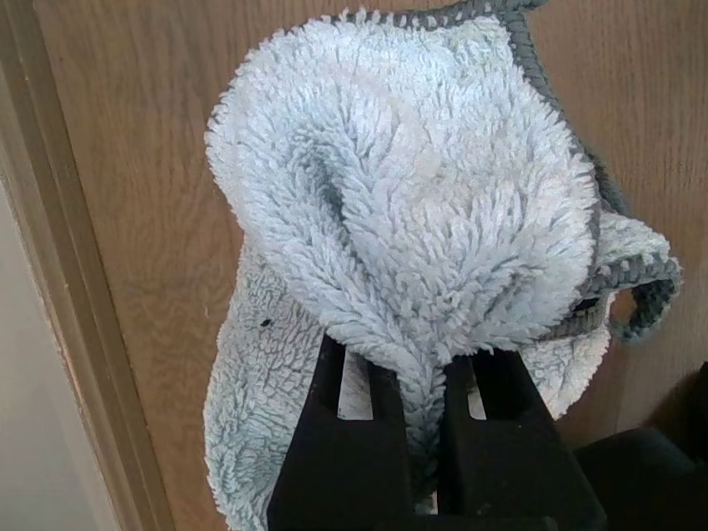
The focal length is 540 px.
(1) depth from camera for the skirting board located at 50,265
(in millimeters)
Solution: 435 mm
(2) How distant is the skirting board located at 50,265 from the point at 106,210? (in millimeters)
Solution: 62 mm
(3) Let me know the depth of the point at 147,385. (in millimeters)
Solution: 543 mm
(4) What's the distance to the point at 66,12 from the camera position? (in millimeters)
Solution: 396 mm
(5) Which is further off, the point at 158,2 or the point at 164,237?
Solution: The point at 164,237
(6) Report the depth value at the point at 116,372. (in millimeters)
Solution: 513 mm
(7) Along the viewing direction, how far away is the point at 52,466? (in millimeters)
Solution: 452 mm
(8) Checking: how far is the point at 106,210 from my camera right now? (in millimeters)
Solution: 459 mm
